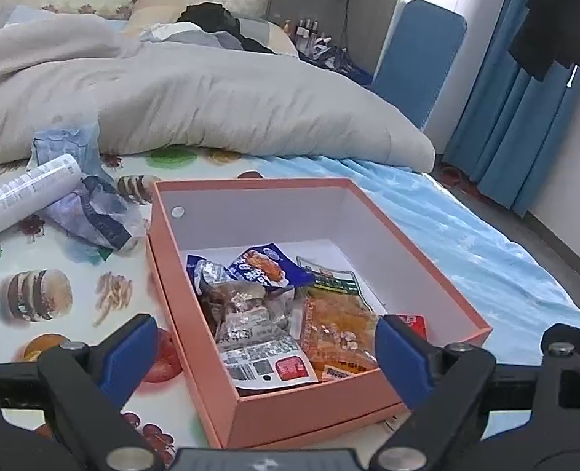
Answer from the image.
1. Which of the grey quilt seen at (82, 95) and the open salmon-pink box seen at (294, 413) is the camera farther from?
The grey quilt.
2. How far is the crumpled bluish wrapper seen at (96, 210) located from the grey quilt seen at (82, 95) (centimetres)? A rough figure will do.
~27 cm.
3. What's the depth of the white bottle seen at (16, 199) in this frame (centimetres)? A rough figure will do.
~56 cm.
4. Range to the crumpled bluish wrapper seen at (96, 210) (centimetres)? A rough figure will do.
~61 cm.
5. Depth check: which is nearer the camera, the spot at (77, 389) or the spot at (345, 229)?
The spot at (77, 389).
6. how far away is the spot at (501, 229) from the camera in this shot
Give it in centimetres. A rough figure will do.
~225 cm.
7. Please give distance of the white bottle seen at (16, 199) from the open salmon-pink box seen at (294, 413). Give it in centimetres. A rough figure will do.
~47 cm.
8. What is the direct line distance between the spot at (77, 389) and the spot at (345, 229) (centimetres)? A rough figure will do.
~66 cm.
